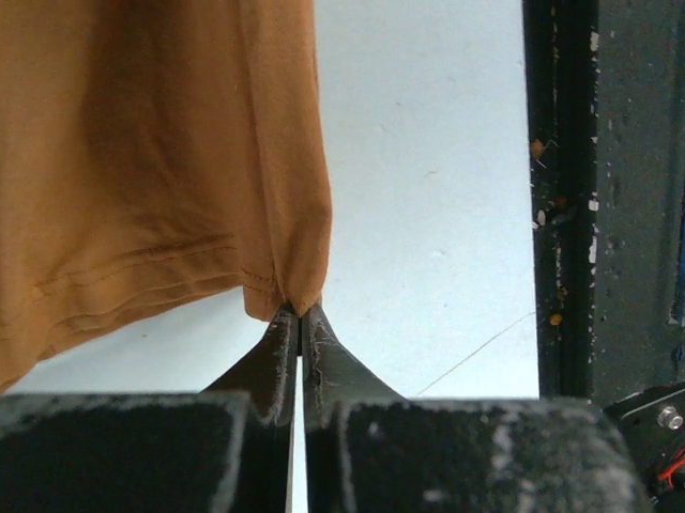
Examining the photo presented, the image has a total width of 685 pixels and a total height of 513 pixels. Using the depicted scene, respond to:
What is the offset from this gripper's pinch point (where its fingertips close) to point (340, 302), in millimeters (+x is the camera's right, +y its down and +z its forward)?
(12, 2, 62)

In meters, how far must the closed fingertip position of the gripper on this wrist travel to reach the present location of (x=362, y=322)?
0.074

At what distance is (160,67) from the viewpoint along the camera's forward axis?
15.7cm

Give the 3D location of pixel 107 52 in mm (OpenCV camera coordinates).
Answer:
(-80, -70, 151)

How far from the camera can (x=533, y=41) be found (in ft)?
0.672

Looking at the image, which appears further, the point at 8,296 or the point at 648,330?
the point at 648,330

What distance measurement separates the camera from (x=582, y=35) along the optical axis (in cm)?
21.0

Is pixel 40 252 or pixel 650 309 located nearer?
pixel 40 252

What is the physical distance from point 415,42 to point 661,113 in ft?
0.442

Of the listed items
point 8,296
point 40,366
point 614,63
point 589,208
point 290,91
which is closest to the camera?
point 290,91

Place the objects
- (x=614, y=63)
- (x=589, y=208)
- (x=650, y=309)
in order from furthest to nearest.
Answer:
1. (x=650, y=309)
2. (x=589, y=208)
3. (x=614, y=63)

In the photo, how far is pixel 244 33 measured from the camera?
128 mm

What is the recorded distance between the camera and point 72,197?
15.8 centimetres

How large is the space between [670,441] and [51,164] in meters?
0.388

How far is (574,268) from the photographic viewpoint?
0.252 m

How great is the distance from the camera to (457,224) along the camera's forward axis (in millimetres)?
219

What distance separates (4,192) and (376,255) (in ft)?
0.474

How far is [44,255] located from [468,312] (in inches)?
7.48

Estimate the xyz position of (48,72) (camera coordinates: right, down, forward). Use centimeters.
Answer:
(-9.6, -6.0, 14.2)

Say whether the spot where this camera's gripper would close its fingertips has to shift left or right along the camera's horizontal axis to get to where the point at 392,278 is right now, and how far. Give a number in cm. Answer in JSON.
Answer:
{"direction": "right", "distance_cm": 3.6}

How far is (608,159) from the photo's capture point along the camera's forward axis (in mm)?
233

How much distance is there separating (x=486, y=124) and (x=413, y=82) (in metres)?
0.040

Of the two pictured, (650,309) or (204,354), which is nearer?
(204,354)

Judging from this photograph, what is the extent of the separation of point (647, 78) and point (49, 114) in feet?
0.835

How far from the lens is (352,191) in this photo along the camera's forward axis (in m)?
0.197

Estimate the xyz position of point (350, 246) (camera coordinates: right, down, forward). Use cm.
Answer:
(0.3, -0.4, 20.4)

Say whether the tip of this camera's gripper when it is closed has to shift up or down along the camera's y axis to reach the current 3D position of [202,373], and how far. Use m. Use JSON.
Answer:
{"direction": "down", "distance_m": 0.033}
